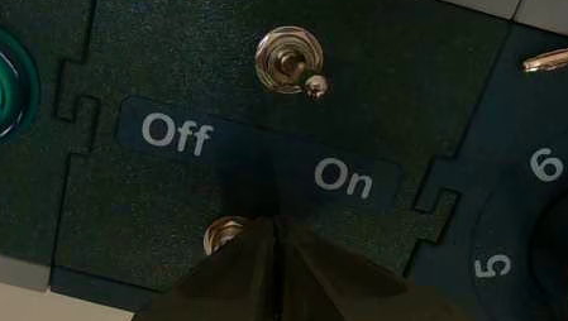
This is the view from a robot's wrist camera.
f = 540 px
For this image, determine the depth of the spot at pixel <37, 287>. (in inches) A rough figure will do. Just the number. 6
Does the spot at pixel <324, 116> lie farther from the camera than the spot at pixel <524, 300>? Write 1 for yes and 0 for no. 0
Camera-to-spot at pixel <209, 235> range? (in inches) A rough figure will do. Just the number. 6
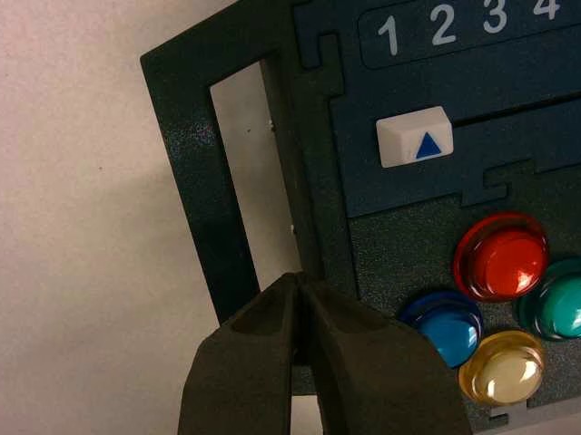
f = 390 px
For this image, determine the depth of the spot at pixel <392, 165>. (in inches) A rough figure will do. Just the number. 5
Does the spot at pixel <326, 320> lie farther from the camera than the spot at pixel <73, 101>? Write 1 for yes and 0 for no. 0
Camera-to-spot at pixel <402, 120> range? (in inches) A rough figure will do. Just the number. 4
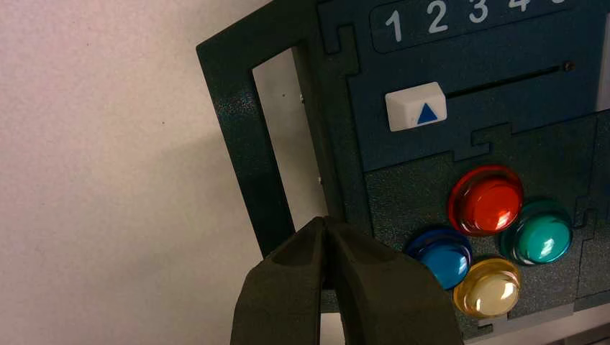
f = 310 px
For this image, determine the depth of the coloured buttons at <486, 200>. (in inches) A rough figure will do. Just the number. 5
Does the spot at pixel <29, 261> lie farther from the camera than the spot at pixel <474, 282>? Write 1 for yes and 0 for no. 1
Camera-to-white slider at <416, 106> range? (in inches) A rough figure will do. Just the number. 4
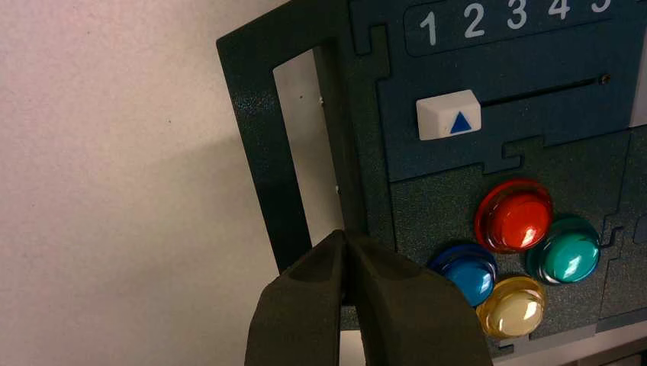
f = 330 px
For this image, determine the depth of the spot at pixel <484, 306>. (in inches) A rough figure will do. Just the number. 6
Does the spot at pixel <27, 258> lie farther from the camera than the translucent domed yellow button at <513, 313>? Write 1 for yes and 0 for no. 1
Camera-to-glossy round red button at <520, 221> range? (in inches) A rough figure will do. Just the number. 5
